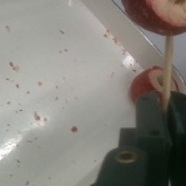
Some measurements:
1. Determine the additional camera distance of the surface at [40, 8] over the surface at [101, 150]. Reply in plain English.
Behind the surface at [101, 150], at a greater camera distance, sits the surface at [40, 8], by 0.04 metres.
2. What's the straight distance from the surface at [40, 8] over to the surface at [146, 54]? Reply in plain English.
The distance of the surface at [40, 8] from the surface at [146, 54] is about 0.08 metres.
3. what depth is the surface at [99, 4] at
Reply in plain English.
The distance between the lens and the surface at [99, 4] is 0.21 metres.
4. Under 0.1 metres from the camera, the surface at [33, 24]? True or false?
false
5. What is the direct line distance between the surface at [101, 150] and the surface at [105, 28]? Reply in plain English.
The distance of the surface at [101, 150] from the surface at [105, 28] is about 0.10 metres.
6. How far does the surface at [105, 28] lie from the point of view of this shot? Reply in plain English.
In camera coordinates, the surface at [105, 28] has a depth of 0.21 metres.
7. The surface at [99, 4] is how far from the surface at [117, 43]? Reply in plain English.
From the surface at [117, 43] to the surface at [99, 4] it is 0.03 metres.
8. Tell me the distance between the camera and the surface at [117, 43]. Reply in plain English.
Measured from the camera, the surface at [117, 43] is 0.21 metres away.
